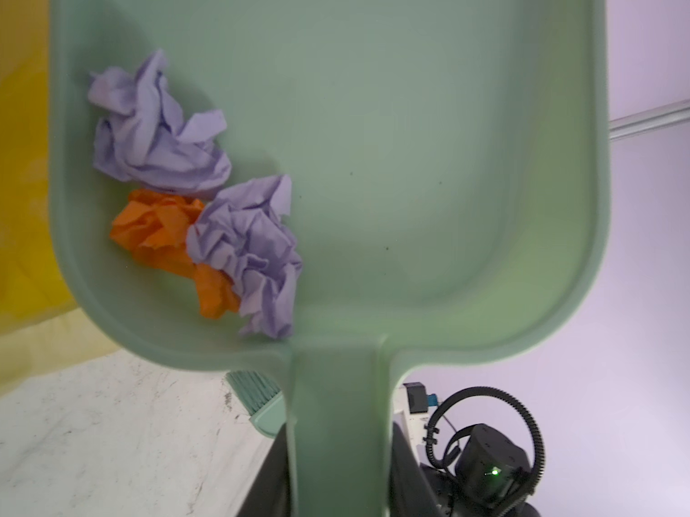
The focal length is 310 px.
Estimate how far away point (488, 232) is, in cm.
10.3
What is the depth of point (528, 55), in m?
0.096
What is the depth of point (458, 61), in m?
0.101
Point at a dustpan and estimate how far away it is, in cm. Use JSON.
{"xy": [432, 188], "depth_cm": 10.4}
